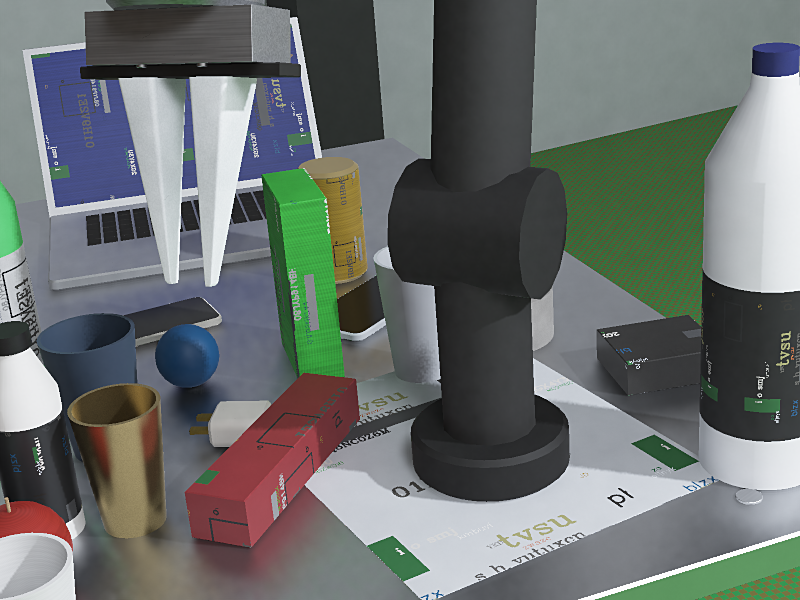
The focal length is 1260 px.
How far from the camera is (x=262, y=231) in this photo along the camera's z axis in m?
1.468

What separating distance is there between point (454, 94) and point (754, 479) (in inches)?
13.80

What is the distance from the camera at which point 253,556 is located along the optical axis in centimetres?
88.3

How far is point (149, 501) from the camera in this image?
90.9 centimetres

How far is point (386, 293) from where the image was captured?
3.540ft

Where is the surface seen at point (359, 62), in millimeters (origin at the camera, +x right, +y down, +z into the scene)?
(-110, -644, 3428)

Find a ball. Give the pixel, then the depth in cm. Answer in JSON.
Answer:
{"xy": [187, 355], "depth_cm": 110.2}

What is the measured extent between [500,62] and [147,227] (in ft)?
2.516

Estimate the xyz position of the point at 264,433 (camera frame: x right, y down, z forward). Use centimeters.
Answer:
(-10.3, 10.2, 96.3)

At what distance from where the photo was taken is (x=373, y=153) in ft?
5.804

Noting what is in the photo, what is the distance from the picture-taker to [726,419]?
0.904 m

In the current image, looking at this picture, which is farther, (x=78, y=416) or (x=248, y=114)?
(x=78, y=416)

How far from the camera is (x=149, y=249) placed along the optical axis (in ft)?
4.726

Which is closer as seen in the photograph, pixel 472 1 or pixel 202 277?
pixel 472 1

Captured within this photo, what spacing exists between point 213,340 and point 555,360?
1.003 feet

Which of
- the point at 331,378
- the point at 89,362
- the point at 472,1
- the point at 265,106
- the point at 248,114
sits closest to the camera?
the point at 248,114

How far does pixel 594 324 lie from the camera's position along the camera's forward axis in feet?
3.917

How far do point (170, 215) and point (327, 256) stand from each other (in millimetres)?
484
